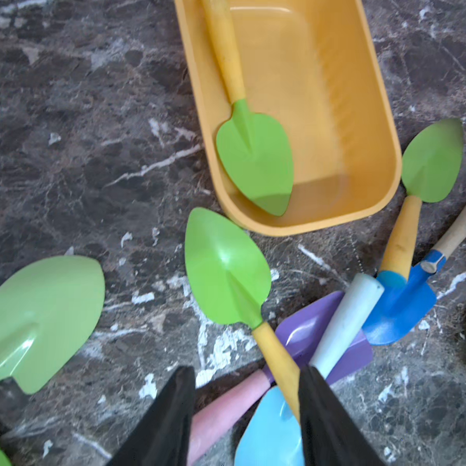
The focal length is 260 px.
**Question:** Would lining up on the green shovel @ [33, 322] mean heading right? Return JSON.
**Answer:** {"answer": false}

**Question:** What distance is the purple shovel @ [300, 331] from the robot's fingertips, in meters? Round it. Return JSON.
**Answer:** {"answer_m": 0.16}

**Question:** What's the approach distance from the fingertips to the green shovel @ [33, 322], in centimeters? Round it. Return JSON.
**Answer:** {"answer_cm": 9}

